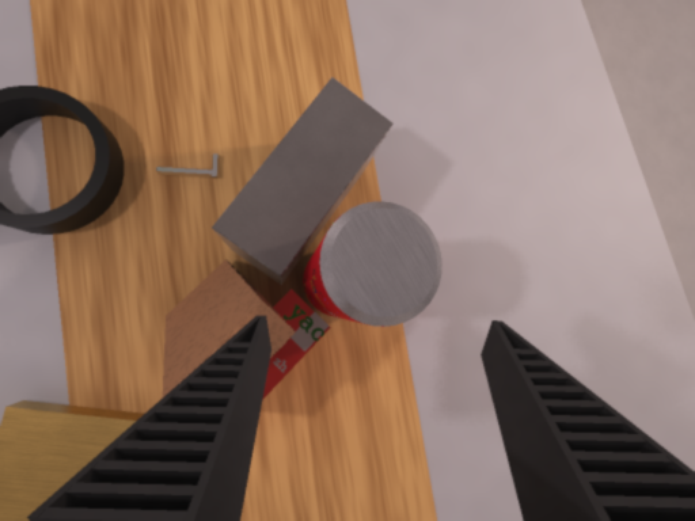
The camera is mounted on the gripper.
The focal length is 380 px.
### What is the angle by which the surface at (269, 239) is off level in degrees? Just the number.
0

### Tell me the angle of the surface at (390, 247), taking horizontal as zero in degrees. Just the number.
0

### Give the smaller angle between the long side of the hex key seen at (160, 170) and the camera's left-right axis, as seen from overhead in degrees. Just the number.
0

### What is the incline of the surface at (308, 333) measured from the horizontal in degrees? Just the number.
0

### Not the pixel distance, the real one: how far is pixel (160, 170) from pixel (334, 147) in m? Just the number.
0.139

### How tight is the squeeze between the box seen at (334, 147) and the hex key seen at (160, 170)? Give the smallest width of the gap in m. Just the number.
0.039

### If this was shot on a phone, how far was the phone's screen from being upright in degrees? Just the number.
78

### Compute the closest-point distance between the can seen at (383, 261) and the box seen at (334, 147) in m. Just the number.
0.006

